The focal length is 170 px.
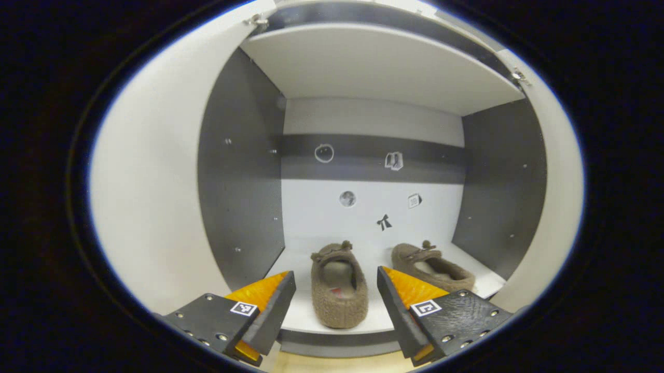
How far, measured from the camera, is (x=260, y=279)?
0.250 m

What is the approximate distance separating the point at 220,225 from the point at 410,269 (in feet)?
0.985

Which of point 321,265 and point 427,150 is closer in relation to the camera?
point 321,265

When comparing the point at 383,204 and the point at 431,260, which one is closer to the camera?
the point at 431,260

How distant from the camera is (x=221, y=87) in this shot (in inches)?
4.98

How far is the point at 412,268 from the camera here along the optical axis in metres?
0.230

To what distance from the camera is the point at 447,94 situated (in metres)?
0.241

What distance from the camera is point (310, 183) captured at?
15.67 inches

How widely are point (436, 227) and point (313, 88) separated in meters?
0.527

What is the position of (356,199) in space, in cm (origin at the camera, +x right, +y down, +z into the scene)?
(6.1, 2.8, 40.3)

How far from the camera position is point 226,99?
0.146m

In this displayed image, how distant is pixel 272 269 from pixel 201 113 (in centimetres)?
35.0

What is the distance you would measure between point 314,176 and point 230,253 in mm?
272

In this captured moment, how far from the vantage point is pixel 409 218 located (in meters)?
0.404

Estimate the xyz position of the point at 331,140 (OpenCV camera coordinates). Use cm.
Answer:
(-0.2, -13.1, 37.9)

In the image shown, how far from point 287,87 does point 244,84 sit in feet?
0.489

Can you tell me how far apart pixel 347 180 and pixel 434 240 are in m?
0.336

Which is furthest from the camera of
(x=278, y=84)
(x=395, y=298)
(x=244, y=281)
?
(x=278, y=84)

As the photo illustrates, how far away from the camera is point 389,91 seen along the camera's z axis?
29.9 centimetres

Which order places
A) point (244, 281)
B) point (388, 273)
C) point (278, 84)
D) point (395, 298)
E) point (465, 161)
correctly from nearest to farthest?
point (395, 298) → point (388, 273) → point (244, 281) → point (278, 84) → point (465, 161)

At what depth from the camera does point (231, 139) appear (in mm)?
179

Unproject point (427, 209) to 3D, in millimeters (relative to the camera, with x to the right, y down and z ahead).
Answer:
(261, 64, 400)

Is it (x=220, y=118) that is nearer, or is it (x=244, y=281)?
(x=220, y=118)
